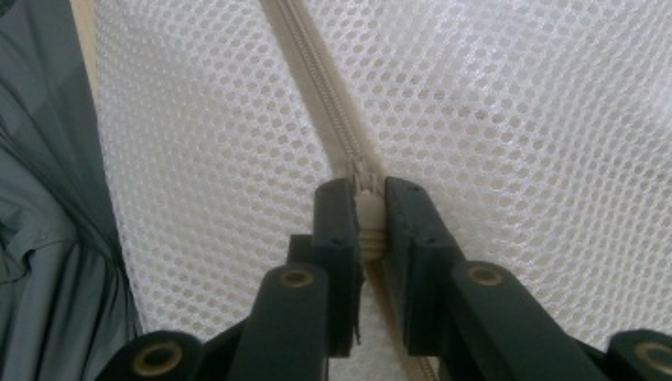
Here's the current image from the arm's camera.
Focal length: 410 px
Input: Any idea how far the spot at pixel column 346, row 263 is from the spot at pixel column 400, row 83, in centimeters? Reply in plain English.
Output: 5.8 cm or so.
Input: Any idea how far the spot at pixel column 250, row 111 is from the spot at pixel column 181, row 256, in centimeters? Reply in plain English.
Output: 4.3 cm or so.
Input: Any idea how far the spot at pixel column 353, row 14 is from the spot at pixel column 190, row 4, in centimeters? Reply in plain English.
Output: 5.3 cm or so.
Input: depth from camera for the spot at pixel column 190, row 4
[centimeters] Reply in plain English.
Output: That's 13.0 cm.
